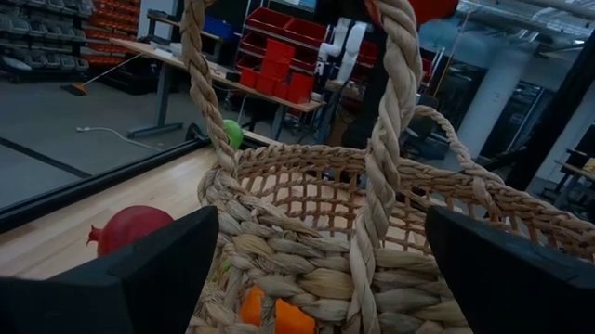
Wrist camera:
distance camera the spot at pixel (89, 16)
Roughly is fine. 13ft
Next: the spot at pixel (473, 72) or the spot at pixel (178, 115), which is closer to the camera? the spot at pixel (178, 115)
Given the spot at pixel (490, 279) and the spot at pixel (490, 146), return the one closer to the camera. the spot at pixel (490, 279)
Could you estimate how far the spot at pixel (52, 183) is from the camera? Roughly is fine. 6ft
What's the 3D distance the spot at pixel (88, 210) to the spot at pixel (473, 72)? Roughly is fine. 19ft
